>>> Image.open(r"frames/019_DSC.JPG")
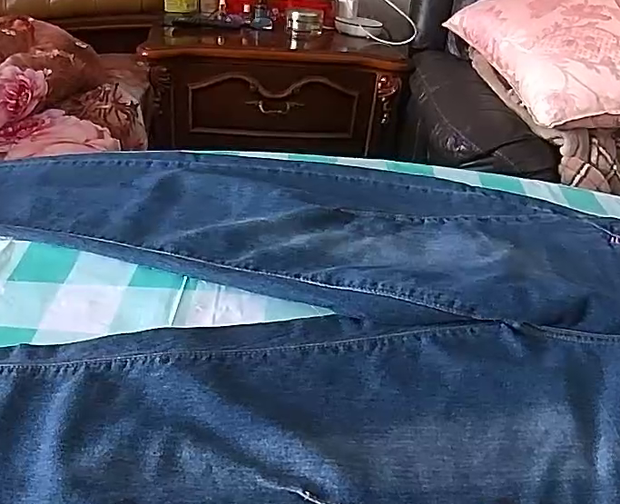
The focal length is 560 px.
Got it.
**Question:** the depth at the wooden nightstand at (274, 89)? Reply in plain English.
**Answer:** It's about 120.4 cm away.

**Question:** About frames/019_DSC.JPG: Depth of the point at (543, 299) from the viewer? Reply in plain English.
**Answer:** 41.8 cm or so.

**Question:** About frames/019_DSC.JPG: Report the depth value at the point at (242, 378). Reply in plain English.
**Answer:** Around 36.2 cm.

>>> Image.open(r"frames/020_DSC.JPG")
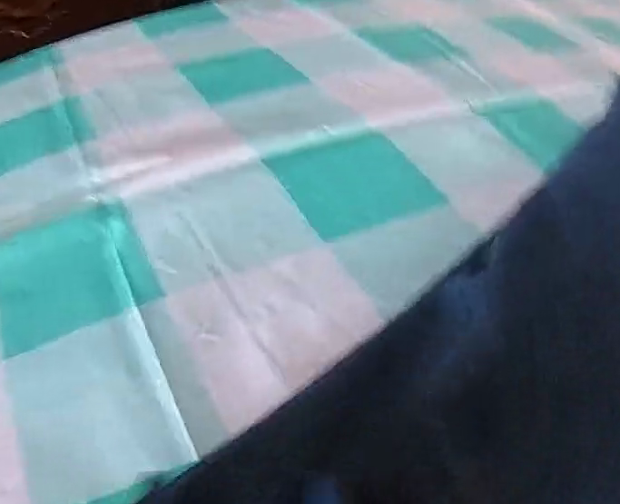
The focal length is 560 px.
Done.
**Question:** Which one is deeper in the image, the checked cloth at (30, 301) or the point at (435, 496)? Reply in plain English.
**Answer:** Farther: the checked cloth at (30, 301)

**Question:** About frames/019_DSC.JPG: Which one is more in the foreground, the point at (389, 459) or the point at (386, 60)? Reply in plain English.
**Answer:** The point at (389, 459) is in front.

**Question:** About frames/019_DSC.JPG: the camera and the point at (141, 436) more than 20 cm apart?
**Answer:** Yep.

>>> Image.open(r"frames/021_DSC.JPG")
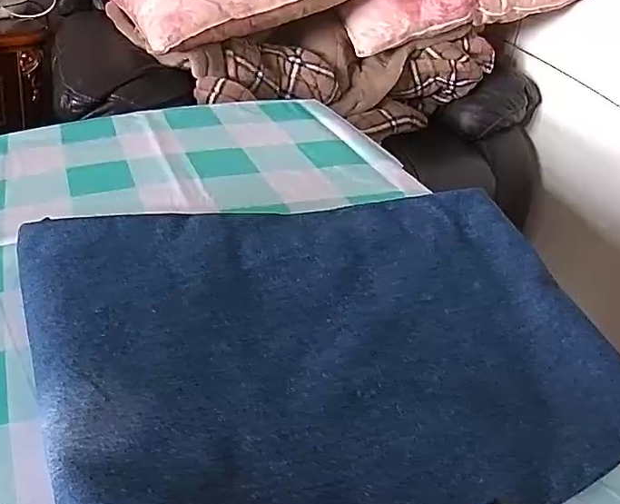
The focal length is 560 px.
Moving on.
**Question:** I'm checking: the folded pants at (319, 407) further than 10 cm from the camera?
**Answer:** Yep.

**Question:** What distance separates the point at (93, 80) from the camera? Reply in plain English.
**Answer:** Around 73.4 cm.

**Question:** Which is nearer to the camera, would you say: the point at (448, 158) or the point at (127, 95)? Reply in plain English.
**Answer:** That would be the point at (127, 95).

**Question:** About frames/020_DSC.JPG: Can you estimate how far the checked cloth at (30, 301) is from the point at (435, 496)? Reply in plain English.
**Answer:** About 14.3 cm apart.

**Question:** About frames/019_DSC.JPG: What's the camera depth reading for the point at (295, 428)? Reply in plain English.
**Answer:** Its depth is about 32.9 cm.

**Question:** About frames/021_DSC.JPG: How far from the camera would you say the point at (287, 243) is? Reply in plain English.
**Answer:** The point at (287, 243) sits about 34.8 cm away.

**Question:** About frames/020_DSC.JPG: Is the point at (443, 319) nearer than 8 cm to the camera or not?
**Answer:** Nope.

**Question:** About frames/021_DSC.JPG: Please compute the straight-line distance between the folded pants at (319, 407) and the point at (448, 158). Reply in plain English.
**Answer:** It comes to 82.5 cm.

